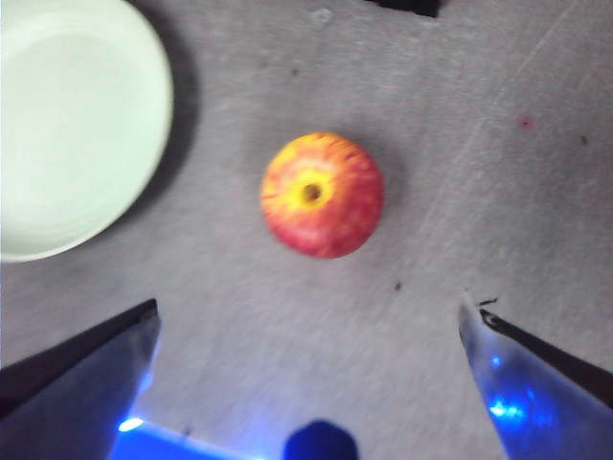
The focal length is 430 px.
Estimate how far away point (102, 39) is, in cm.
32.3
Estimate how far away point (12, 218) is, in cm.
31.1
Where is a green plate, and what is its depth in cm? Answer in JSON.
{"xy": [88, 80], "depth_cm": 32.4}
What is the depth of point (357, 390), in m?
0.088
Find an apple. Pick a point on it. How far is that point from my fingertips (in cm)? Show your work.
Where the fingertips would meet: at (313, 312), depth: about 13.4 cm
Apple: at (322, 192), depth: about 23.1 cm
Ahead = object depth - fingertip depth = 23.1 - 13.4 = 9.7 cm
Right of the fingertips: about 0.5 cm
Down from the fingertips: about -4.6 cm
Total distance = sqrt(ahead^2 + right^2 + down^2) = sqrt(9.7^2 + 0.5^2 + (-4.6)^2) = 10.7 cm
